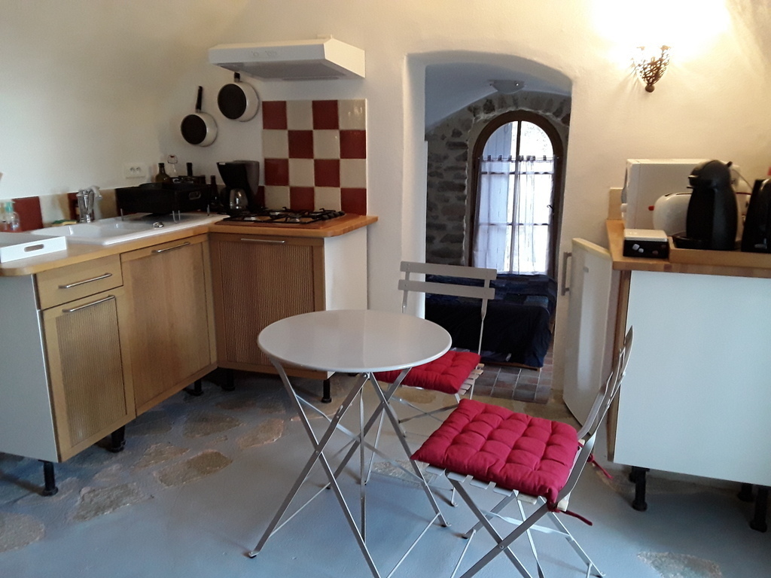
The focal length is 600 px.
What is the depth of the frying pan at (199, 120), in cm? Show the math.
Opposite edges: (198, 88), (216, 138)
Actual span ≈ 30.1 cm
Apparent span = √((216 − 198)² + (138 − 88)²) = 53 px
Depth = focal length × actual span ÷ apparent span = 600 × 30.1 ÷ 53 = 340.8 cm
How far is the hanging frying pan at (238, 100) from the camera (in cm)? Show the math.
Opposite edges: (223, 85), (254, 117)
Actual span ≈ 24.6 cm
Apparent span = √((254 − 223)² + (117 − 85)²) = 45 px
Depth = focal length × actual span ÷ apparent span = 600 × 24.6 ÷ 45 = 328.0 cm
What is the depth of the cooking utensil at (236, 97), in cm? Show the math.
Opposite edges: (223, 85), (254, 117)
Actual span ≈ 24.6 cm
Apparent span = √((254 − 223)² + (117 − 85)²) = 45 px
Depth = focal length × actual span ÷ apparent span = 600 × 24.6 ÷ 45 = 328.0 cm
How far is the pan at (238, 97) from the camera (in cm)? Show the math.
Opposite edges: (223, 86), (254, 117)
Actual span ≈ 24.5 cm
Apparent span = √((254 − 223)² + (117 − 86)²) = 44 px
Depth = focal length × actual span ÷ apparent span = 600 × 24.5 ÷ 44 = 334.1 cm
